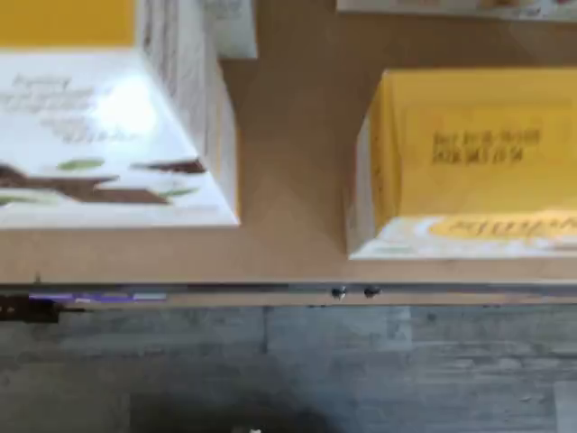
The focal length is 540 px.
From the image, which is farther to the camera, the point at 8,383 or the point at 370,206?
the point at 8,383

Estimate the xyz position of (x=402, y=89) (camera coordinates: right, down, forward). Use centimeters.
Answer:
(3.1, -4.0, 16.0)

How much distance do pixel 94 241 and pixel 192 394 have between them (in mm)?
756

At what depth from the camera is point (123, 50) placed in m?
0.101

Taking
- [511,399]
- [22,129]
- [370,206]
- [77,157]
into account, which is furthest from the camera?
[511,399]

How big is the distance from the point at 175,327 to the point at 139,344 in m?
0.071

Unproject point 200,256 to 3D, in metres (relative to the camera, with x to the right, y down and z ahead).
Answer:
(-0.051, 0.016, 0.288)

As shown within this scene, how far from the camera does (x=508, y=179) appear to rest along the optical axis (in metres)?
0.156

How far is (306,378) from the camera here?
0.984 m

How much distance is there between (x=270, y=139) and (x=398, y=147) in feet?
0.484

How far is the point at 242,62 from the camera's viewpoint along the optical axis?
0.303m

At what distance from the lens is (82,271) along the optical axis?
28.7 centimetres

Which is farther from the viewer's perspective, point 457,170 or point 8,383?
point 8,383

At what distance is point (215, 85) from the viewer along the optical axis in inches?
7.87

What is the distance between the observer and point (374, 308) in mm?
1003

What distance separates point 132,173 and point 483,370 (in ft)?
3.094

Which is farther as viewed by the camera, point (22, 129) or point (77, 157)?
point (77, 157)

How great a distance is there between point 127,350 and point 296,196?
2.634 feet

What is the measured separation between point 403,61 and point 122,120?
0.691 feet

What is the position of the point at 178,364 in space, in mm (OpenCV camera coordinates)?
(-214, 251, 989)

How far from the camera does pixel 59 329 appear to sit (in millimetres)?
1000

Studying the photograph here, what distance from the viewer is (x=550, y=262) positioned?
0.286 metres

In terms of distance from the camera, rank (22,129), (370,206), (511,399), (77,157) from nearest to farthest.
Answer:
(22,129) < (77,157) < (370,206) < (511,399)
